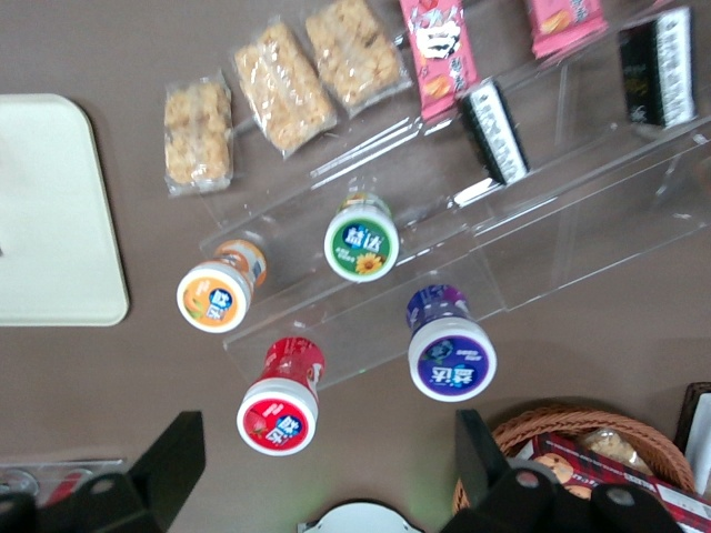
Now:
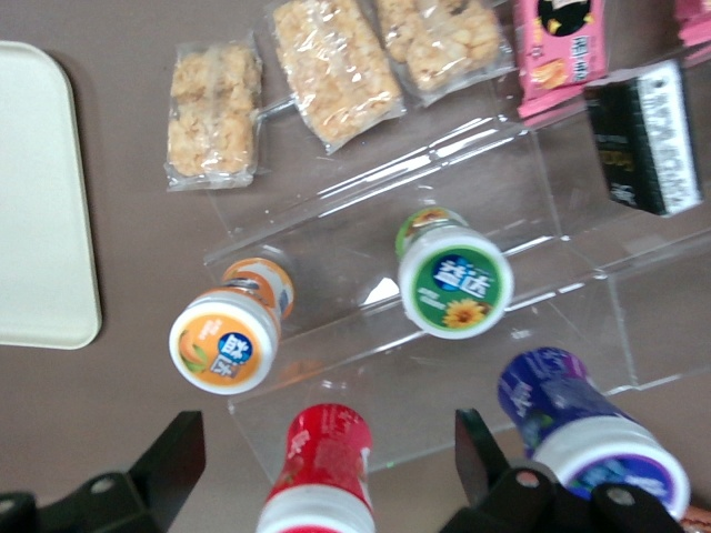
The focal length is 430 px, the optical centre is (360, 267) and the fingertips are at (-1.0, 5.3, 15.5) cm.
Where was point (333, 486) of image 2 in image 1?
[286, 378]
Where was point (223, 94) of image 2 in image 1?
[203, 121]
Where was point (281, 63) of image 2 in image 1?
[244, 92]
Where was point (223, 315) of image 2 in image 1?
[210, 277]
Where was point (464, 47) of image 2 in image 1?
[373, 71]
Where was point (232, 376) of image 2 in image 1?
[221, 319]
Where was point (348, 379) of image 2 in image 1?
[303, 318]
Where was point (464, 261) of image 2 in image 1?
[362, 227]
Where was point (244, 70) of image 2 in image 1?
[217, 100]
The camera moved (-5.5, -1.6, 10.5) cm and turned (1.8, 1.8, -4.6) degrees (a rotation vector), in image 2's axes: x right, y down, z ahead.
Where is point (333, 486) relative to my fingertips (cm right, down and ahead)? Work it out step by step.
Match in image 1: (286, 378)
Lens distortion: small
Without the rotation = (286, 378) rotated by (-1.8, -1.8, 4.6) degrees = (262, 386)
Parallax in y = 386 - 486 = -100 px
Pixels from centre = 386 - 267 = 119 px
Depth = (focal length * move down - pixels from centre * move ahead) / parallax = (430 * (-1.6) - 119 * 10.5) / (-100) = (-688 - 1249.5) / (-100) = -1937.5 / (-100) = 19.4 cm
Right of the camera = (x - centre x) * depth / focal length = (333 - 360) * 19.4 / 430 = -1.2 cm
Down from the camera = (y - centre y) * depth / focal length = (486 - 267) * 19.4 / 430 = 9.9 cm
Offset = (right, down, depth) - fingertips = (-1.2, 9.9, 19.4) - (-1.0, 5.3, 15.5) = (-0.2, 4.6, 3.9) cm
Would the fingertips close on that exact spot? no
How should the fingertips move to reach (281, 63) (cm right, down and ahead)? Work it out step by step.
Match in image 1: (244, 92)
Lens distortion: small
Without the rotation = (244, 92) rotated by (-1.8, -1.8, 4.6) degrees = (245, 97)
Parallax in x = 245 - 281 = -36 px
Pixels from centre = 245 - 360 = -115 px
Depth = (focal length * move right - pixels from centre * move ahead) / parallax = (430 * (-5.5) - (-115) * 10.5) / (-36) = (-2365 - (-1207.5)) / (-36) = -1157.5 / (-36) = 32.2 cm
Right of the camera ≈ -6.0 cm
Down from the camera ≈ -15.4 cm
Offset = (right, down, depth) - fingertips = (-6.0, -15.4, 32.2) - (-1.0, 5.3, 15.5) = (-5.0, -20.7, 16.7) cm
Would the fingertips close on that exact spot? no
